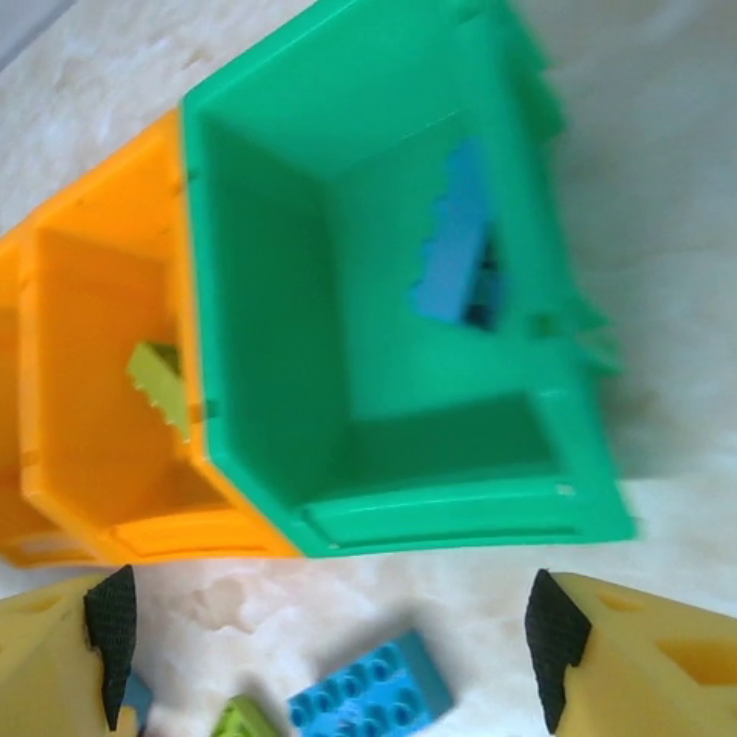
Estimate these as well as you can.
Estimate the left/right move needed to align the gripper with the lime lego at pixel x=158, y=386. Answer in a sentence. The side offset from the fingertips to the lime lego at pixel x=158, y=386 works out to 8.2 centimetres to the left.
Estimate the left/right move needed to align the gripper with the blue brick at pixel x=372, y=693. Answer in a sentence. The side offset from the fingertips to the blue brick at pixel x=372, y=693 works out to 1.7 centimetres to the right.
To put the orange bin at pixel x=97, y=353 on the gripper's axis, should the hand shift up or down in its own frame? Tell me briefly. Shift down.
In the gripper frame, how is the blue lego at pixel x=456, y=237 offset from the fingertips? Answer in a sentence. It's 4.5 centimetres to the right, 2.5 centimetres up and 13.7 centimetres forward in the gripper's frame.
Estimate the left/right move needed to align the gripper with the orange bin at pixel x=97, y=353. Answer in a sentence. The side offset from the fingertips to the orange bin at pixel x=97, y=353 works out to 11.5 centimetres to the left.
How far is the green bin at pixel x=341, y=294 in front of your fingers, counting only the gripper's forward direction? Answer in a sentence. The forward offset of the green bin at pixel x=341, y=294 from the gripper's fingertips along the approach axis is 19.0 centimetres.
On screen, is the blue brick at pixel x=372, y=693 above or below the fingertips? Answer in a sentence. In the image, the blue brick at pixel x=372, y=693 is below the fingertips.
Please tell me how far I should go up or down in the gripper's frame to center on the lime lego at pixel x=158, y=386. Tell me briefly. You'd move 6.2 centimetres down.
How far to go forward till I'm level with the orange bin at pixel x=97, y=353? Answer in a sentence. The fingertips would draw even with the orange bin at pixel x=97, y=353 after a forward move of 21.2 centimetres.
